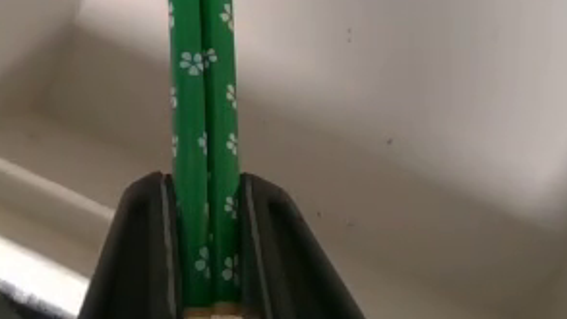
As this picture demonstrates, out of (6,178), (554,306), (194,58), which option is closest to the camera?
(194,58)

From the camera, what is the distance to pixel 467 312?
38.5 centimetres

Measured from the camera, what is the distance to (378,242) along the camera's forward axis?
0.413 meters

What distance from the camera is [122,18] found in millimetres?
383

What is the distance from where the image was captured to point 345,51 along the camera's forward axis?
39.5cm

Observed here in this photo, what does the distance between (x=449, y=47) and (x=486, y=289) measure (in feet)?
0.484

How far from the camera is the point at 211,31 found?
14.4 centimetres

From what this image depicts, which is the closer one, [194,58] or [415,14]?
[194,58]

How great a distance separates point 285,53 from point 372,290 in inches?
5.83

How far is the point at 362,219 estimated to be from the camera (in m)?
0.411

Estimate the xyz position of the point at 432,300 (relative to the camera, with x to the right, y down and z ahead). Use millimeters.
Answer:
(83, 81, 380)

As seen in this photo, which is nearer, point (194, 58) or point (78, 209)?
point (194, 58)

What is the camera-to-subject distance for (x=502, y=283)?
0.412 meters

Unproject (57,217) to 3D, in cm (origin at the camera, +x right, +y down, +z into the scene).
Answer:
(-9.5, 2.4, 25.6)

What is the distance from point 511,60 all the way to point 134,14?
220mm

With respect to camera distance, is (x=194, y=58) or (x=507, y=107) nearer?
(x=194, y=58)

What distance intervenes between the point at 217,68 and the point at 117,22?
0.264 metres

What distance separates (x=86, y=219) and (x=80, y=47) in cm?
16.3

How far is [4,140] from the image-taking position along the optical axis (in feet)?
0.959

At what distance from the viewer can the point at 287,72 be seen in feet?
1.294

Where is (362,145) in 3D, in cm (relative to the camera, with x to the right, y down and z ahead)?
(4.6, -0.8, 40.3)

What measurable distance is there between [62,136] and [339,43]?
17.1 cm

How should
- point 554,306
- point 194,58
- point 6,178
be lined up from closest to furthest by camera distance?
point 194,58
point 6,178
point 554,306
